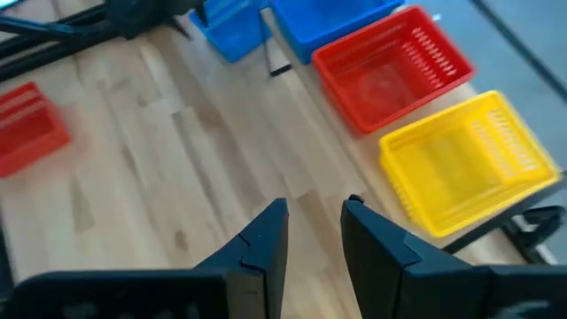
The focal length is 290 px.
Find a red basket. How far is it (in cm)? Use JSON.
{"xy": [394, 65], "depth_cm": 39.4}
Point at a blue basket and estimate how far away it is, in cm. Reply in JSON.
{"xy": [315, 21], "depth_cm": 42.1}
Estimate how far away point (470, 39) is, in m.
1.671
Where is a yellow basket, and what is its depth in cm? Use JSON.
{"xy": [465, 160], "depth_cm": 34.6}
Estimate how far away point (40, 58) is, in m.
0.561
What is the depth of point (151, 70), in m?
0.570
